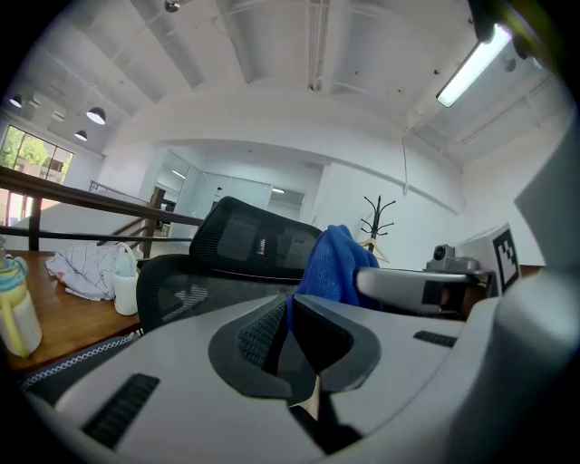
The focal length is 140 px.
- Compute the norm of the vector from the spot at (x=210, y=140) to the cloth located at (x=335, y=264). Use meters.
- 2.44 m
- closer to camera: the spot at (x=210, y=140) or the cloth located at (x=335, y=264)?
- the cloth located at (x=335, y=264)
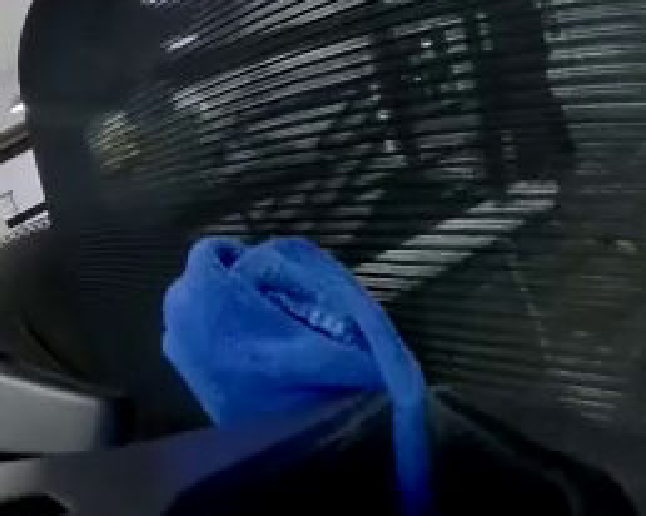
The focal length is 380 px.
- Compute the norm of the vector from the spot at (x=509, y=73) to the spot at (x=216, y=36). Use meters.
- 0.13 m
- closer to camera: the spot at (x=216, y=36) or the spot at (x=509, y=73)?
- the spot at (x=509, y=73)
